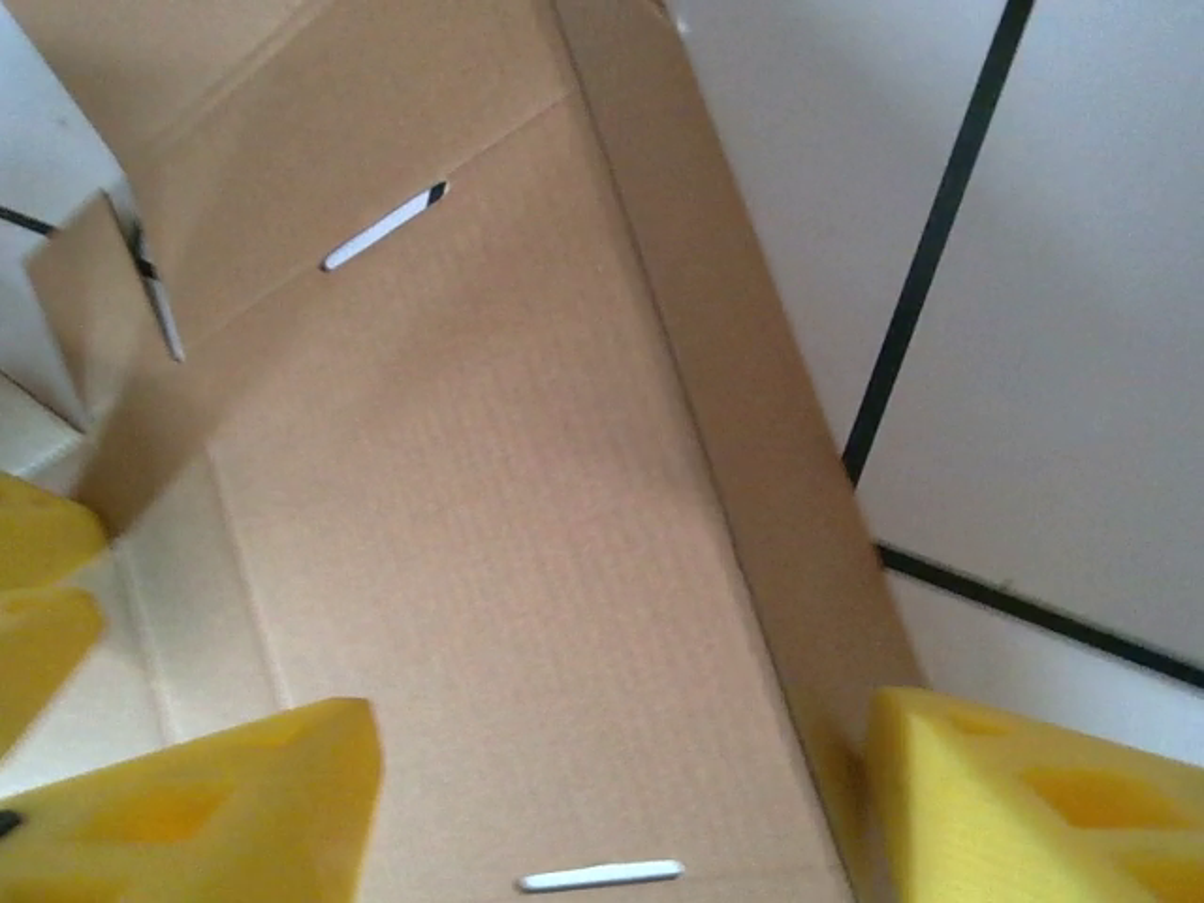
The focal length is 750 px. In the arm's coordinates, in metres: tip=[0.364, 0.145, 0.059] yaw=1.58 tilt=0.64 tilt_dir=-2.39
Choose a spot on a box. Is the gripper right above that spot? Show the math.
Box: at (495, 478)
Going straight down, the gripper lands at: (734, 644)
Gap right in the image: about -0.051 m
Gap up in the image: about 0.030 m
Image right, in the arm's axes = (cos(yaw), sin(yaw)) = (cos(1.58), sin(1.58)) = (-0.009, 1.000)
Image up, in the arm's axes = (-sin(yaw), cos(yaw)) = (-1.000, -0.009)
Move = gap right * image right + gap up * image up = -0.051 * (-0.009, 1.000) + 0.030 * (-1.000, -0.009) = (-0.030, -0.051) m
Goal = tip + move = (0.364, 0.145) + (-0.030, -0.051) = (0.334, 0.094) m
Length of the move = sqrt((-0.030)^2 + (-0.051)^2) = 0.059 m
Lined up (within 0.02 m)? 0.059 >= 0.02, so no
